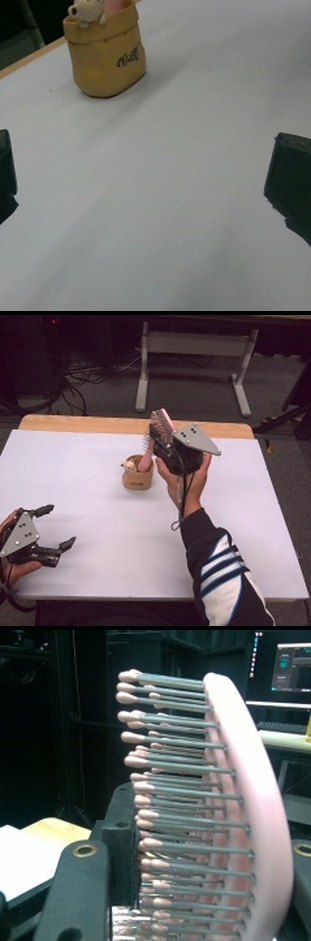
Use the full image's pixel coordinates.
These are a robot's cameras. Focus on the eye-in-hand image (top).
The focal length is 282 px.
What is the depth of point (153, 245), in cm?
16.0
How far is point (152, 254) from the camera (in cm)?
15.7
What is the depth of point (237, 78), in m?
0.277
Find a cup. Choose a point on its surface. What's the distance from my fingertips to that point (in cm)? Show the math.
Where the fingertips would meet: at (145, 160), depth ~ 11.2 cm
Cup: at (105, 59), depth ~ 27.5 cm
Ahead = object depth - fingertip depth = 27.5 - 11.2 = 16.3 cm
Right of the fingertips ~ -2.5 cm
Down from the fingertips ~ -9.7 cm
Distance = sqrt(ahead**2 + right**2 + down**2) = sqrt(16.3**2 + (-2.5)**2 + (-9.7)**2) = 19.1 cm
